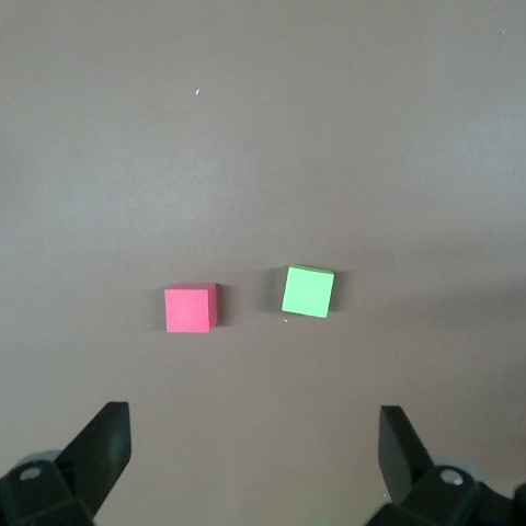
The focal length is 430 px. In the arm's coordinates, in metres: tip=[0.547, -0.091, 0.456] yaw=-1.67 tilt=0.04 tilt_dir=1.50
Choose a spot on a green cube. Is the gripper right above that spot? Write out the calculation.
Green cube: pixel (308, 285)
Going straight down, the gripper lands at: (288, 287)
Error right in the image ≈ 0.027 m
Error up in the image ≈ 0.003 m
Image right, in the arm's axes = (cos(yaw), sin(yaw)) = (cos(-1.67), sin(-1.67)) = (-0.099, -0.995)
Image up, in the arm's axes = (-sin(yaw), cos(yaw)) = (0.995, -0.099)
Move = error right × image right + error up × image up = 0.027 × (-0.099, -0.995) + 0.003 × (0.995, -0.099) = (0.000, -0.027) m
New position = tip + move = (0.547, -0.091) + (0.000, -0.027) = (0.547, -0.118) m
Length of the move = √(0.000² + (-0.027)²) = 0.027 m
Lined up (within 0.02 m)? 0.027 ≥ 0.02, so no
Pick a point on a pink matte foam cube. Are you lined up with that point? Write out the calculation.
Pink matte foam cube: pixel (192, 301)
Going straight down, the gripper lands at: (288, 287)
Error right in the image ≈ -0.129 m
Error up in the image ≈ -0.018 m
Image right, in the arm's axes = (cos(yaw), sin(yaw)) = (cos(-1.67), sin(-1.67)) = (-0.099, -0.995)
Image up, in the arm's axes = (-sin(yaw), cos(yaw)) = (0.995, -0.099)
Move = error right × image right + error up × image up = -0.129 × (-0.099, -0.995) + (-0.018) × (0.995, -0.099) = (-0.005, 0.130) m
New position = tip + move = (0.547, -0.091) + (-0.005, 0.130) = (0.542, 0.039) m
Length of the move = √((-0.005)² + 0.130²) = 0.130 m
Lined up (within 0.02 m)? 0.130 ≥ 0.02, so no
